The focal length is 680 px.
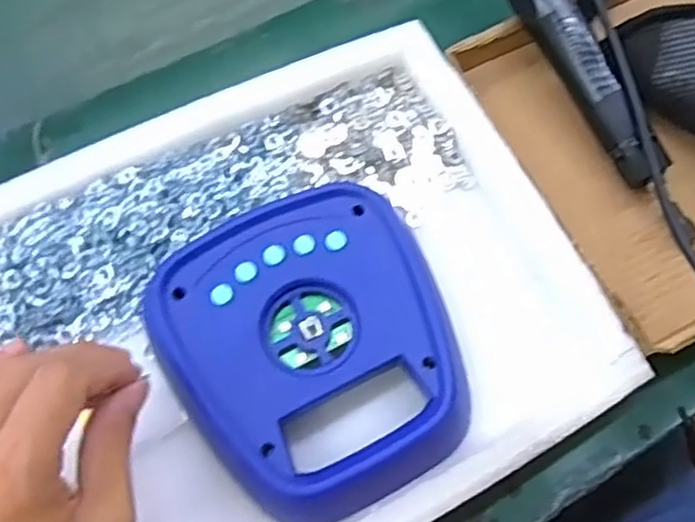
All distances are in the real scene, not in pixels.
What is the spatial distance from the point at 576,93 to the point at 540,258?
13.3 cm

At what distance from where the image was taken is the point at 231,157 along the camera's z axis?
456mm

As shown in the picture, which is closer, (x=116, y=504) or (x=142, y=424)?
(x=116, y=504)

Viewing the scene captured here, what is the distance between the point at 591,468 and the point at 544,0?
31.4 centimetres

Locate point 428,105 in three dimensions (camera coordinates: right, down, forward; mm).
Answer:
(56, -108, 470)

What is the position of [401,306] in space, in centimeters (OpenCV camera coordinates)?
(3.1, 2.6, 38.8)

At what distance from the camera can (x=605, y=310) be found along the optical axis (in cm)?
39.8

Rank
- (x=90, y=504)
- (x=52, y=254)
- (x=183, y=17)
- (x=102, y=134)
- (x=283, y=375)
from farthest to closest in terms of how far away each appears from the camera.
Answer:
(x=183, y=17) > (x=102, y=134) > (x=52, y=254) > (x=283, y=375) > (x=90, y=504)

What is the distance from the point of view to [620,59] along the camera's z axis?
0.46 metres

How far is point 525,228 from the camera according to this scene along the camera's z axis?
43.2 centimetres

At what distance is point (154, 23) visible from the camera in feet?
1.77

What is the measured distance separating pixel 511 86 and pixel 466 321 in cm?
19.9

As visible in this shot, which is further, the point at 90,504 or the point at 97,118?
the point at 97,118

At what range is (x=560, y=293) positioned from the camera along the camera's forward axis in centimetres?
41.2

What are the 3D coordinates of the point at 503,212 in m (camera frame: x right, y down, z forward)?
(0.102, -0.032, 0.441)

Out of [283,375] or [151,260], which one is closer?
[283,375]

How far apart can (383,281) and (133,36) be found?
0.30m

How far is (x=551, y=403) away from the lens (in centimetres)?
38.7

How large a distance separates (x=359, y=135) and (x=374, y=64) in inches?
2.22

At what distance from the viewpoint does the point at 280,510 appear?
361mm

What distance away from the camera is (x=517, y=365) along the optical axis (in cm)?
40.5

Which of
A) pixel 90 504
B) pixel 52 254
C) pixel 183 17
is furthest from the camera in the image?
pixel 183 17

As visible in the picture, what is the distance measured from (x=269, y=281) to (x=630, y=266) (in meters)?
0.25
